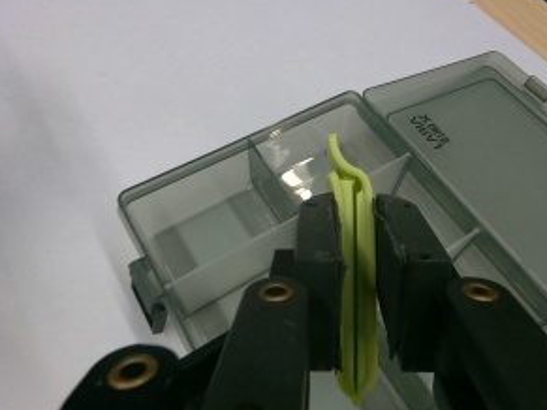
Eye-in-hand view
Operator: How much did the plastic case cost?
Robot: I can't tell its price from the photo.
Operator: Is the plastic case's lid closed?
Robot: No, it's open.
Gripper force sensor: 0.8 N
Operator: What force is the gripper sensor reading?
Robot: The gripper force sensor reads 0.8 N.
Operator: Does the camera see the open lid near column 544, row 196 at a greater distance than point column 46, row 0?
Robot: no
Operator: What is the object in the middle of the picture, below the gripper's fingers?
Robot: It's a translucent grey plastic case divided into compartments.
